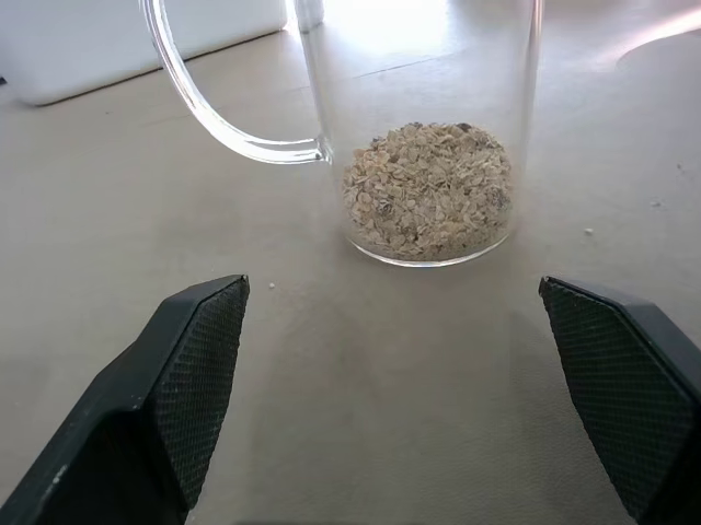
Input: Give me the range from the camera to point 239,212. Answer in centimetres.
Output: 16.7
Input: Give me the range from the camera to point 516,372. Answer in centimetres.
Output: 10.2
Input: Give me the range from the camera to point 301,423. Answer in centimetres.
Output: 10.0
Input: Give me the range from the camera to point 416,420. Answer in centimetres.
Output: 9.8
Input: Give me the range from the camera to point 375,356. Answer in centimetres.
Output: 11.3
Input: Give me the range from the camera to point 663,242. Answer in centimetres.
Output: 12.7
